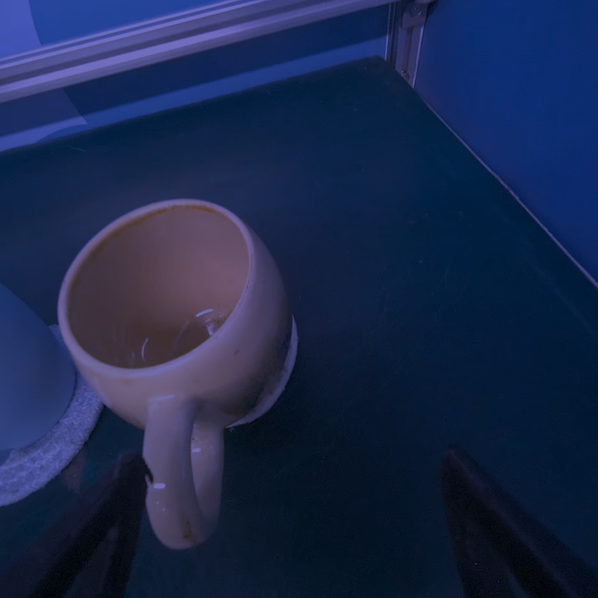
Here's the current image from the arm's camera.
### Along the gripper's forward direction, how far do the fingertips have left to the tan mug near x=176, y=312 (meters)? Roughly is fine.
about 0.11 m

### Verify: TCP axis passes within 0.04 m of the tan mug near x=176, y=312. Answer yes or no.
no

